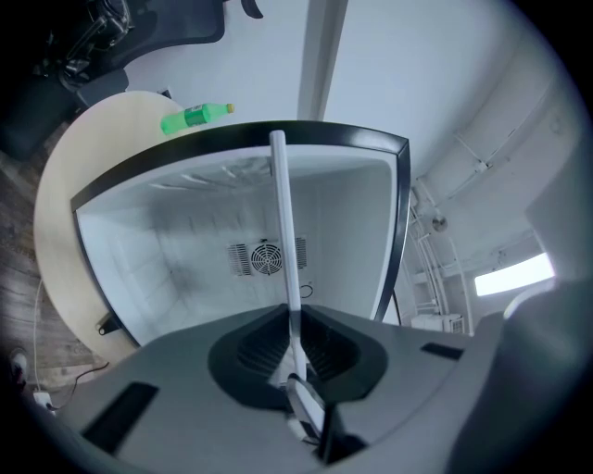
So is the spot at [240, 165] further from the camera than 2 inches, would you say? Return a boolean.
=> true
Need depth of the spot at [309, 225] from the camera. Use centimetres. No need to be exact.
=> 33 centimetres from the camera.
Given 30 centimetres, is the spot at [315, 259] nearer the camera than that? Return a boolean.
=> false
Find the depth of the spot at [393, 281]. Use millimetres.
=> Somewhere near 155 millimetres.
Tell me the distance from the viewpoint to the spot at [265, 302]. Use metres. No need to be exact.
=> Maybe 0.38 metres.
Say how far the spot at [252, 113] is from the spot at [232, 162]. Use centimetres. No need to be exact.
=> Approximately 91 centimetres.
